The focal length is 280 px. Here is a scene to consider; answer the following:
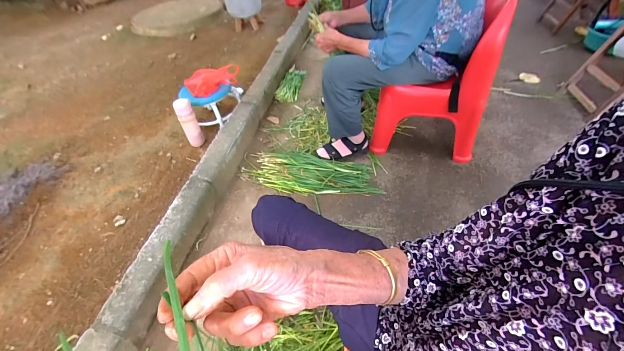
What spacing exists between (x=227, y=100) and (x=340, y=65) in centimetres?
98.7

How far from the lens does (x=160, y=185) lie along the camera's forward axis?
124.4cm

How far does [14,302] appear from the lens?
86.1 cm

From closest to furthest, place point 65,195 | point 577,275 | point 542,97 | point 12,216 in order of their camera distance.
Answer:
point 577,275 < point 12,216 < point 65,195 < point 542,97

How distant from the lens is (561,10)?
1.948 metres

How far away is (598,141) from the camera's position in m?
0.175

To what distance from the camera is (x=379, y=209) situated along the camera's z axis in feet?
3.499

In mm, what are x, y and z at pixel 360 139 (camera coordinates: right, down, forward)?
(217, -161, 1249)

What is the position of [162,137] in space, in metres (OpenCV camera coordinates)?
(-0.820, -0.210, 1.551)

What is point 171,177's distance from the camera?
4.191 feet

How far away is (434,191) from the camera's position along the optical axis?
111.2 cm

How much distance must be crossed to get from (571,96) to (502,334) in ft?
5.904

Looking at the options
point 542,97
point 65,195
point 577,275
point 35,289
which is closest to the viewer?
point 577,275

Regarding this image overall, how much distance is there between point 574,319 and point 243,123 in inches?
52.51

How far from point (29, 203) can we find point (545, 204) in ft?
5.354

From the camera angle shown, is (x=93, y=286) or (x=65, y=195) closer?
(x=93, y=286)

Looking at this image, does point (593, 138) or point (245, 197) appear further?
point (245, 197)

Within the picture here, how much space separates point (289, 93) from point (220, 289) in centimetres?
173.3

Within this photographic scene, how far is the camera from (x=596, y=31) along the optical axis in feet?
5.527

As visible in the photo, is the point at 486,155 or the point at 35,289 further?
the point at 486,155

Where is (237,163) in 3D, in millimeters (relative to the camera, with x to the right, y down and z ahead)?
(-342, -57, 1301)

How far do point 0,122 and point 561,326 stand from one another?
9.338 ft

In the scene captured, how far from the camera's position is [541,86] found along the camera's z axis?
5.081 ft
